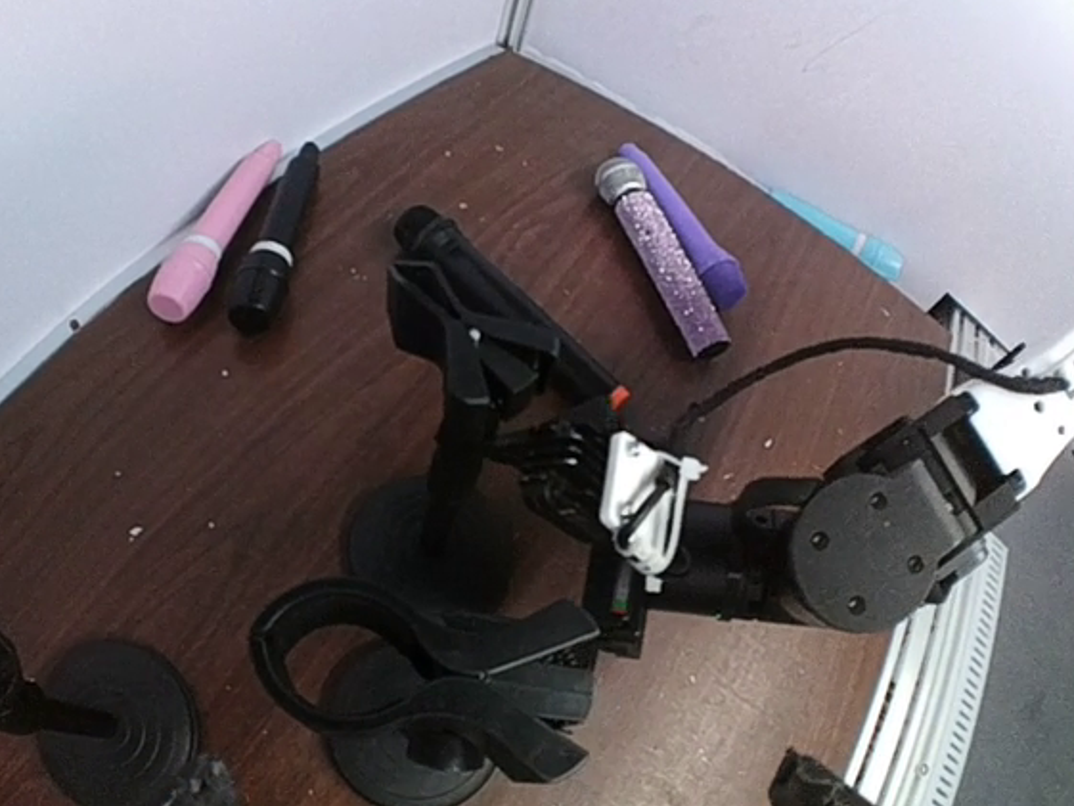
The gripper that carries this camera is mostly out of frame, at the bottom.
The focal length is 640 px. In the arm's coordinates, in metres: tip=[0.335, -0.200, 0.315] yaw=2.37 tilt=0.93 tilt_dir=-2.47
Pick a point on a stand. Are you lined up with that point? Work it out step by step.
Stand: at (113, 728)
Where the gripper would land, going straight down: (422, 789)
Error right in the picture ~ -0.188 m
Error up in the picture ~ 0.014 m
Picture right, in the arm's axes = (cos(yaw), sin(yaw)) = (cos(2.37), sin(2.37)) = (-0.717, 0.697)
Picture up, in the arm's axes = (-sin(yaw), cos(yaw)) = (-0.697, -0.717)
Move = error right * picture right + error up * picture up = -0.188 * (-0.717, 0.697) + 0.014 * (-0.697, -0.717) = (0.125, -0.141) m
Goal = tip + move = (0.335, -0.200) + (0.125, -0.141) = (0.460, -0.341) m
Distance to move = sqrt(0.125**2 + (-0.141)**2) = 0.188 m
Lined up (within 0.02 m)? 0.188 >= 0.02, so no
